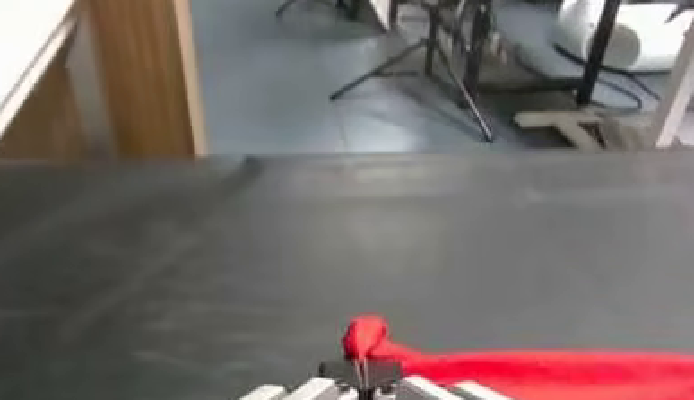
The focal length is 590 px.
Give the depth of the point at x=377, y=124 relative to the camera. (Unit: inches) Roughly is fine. Maybe 84 inches.
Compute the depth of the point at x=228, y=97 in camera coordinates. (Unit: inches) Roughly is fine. About 89 inches from the camera.
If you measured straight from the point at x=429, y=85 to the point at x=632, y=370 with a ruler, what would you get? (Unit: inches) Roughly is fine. approx 88 inches
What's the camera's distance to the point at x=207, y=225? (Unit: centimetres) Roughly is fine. Somewhere near 32 centimetres.
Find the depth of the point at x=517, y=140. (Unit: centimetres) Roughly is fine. The point at x=517, y=140 sits about 206 centimetres away.
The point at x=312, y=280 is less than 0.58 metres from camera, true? yes
